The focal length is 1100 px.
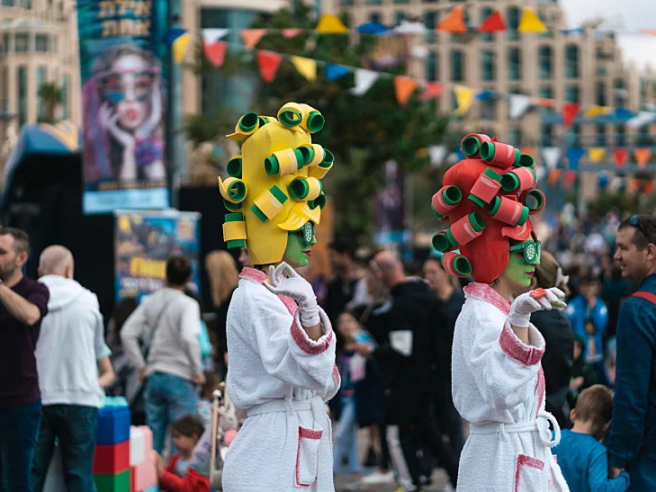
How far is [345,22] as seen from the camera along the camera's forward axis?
21.5m

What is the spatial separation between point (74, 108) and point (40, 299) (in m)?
35.5

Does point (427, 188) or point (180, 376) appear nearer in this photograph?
point (180, 376)

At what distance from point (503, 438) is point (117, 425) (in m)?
3.20

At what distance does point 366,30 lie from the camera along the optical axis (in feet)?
38.7

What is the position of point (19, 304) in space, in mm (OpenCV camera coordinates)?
(-1631, 309, 5822)

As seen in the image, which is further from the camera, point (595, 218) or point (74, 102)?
point (595, 218)

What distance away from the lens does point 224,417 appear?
234 inches

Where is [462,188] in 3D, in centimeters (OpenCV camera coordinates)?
(55, -23, 450)

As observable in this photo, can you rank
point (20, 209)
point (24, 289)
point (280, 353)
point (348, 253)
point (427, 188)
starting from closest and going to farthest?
1. point (280, 353)
2. point (24, 289)
3. point (348, 253)
4. point (20, 209)
5. point (427, 188)

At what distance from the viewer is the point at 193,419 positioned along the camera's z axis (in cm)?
723

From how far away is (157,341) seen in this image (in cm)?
830

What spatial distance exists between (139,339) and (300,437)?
471 centimetres

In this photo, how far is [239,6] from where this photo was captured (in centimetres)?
4832

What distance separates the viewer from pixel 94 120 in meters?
10.9

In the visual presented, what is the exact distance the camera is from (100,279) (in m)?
14.2

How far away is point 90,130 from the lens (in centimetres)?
1090

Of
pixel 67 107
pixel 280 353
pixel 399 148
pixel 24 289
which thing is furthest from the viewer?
pixel 67 107

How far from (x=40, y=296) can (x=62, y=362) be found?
548 millimetres

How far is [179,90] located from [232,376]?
129ft

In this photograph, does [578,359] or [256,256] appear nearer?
[256,256]

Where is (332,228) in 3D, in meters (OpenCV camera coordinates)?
(0.09, -0.35, 21.36)

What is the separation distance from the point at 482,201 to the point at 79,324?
2992 mm
